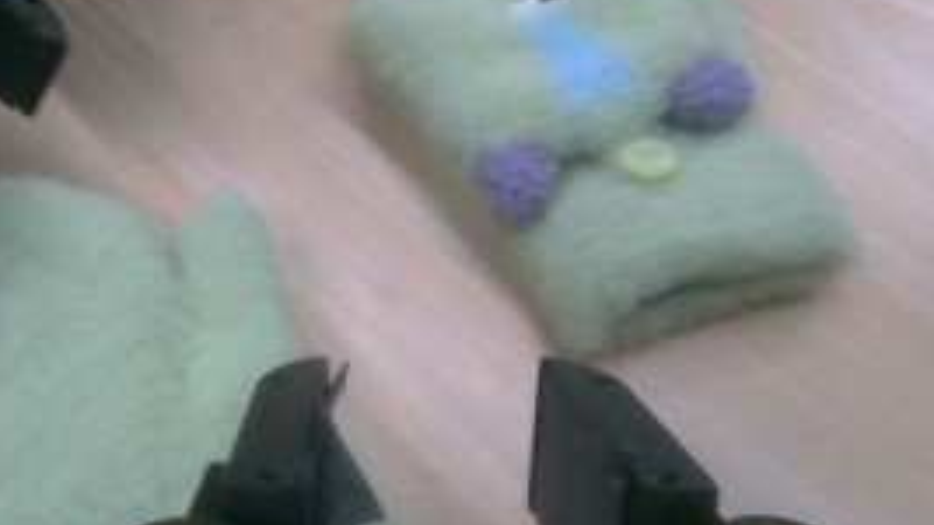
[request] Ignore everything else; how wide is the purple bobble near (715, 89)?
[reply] 0.015m
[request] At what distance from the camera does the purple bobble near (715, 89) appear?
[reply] 0.147m
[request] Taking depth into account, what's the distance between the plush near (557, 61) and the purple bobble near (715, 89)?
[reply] 0.031m
